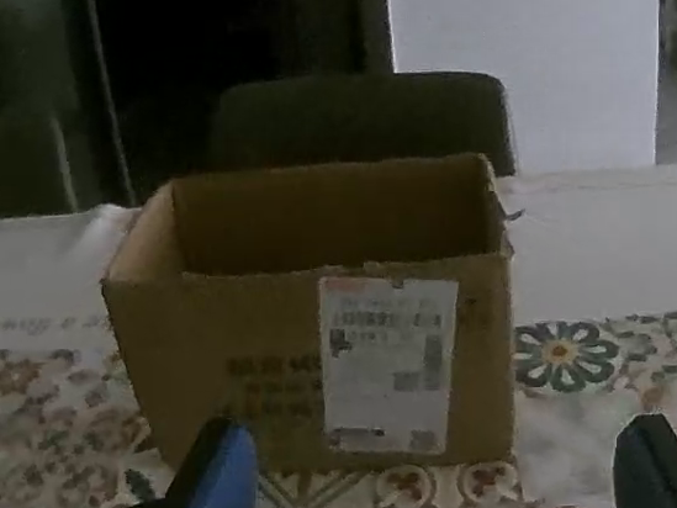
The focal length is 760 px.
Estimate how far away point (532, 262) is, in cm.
69.7
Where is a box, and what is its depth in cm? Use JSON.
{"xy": [336, 308], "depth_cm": 41.1}
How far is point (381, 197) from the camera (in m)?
0.538
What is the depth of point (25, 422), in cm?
52.3
